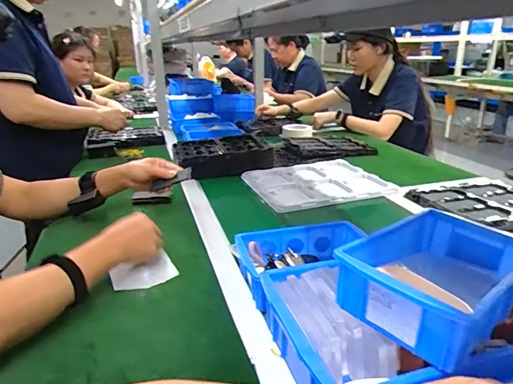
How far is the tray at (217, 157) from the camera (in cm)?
122.7
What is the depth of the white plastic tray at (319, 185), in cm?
106.2
